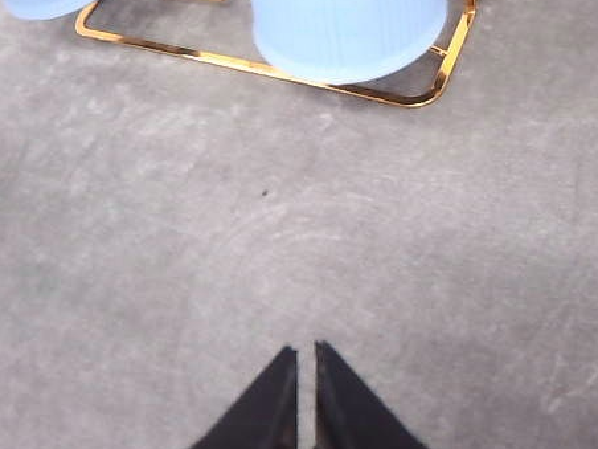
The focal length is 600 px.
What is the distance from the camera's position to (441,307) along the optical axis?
0.746 feet

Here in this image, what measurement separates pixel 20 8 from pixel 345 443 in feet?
0.98

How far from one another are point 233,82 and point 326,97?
0.173ft

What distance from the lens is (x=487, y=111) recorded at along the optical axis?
0.27 meters

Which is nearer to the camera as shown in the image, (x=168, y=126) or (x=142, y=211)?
(x=142, y=211)

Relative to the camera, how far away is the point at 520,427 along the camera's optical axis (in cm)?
20.1

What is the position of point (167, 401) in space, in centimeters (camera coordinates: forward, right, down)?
(23.4, -5.1, 6.9)

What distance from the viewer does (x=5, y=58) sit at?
14.42 inches

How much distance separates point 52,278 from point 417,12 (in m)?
0.20

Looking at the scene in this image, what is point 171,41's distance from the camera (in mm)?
340

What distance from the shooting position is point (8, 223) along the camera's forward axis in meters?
0.30

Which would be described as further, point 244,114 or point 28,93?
point 28,93

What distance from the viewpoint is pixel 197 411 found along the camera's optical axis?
0.753ft

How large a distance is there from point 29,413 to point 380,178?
175 millimetres

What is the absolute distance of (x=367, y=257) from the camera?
245mm

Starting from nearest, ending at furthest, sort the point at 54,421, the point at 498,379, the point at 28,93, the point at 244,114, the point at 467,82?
the point at 498,379
the point at 54,421
the point at 467,82
the point at 244,114
the point at 28,93

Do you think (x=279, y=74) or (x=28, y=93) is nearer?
(x=279, y=74)

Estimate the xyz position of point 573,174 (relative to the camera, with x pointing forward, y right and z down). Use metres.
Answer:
(0.242, 0.111, -0.020)

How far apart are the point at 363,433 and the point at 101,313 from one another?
0.650 ft

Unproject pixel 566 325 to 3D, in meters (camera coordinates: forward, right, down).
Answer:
(0.214, 0.096, 0.036)

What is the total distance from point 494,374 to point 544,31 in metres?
0.17

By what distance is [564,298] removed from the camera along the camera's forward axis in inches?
8.61

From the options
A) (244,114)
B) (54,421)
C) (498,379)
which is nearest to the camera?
(498,379)
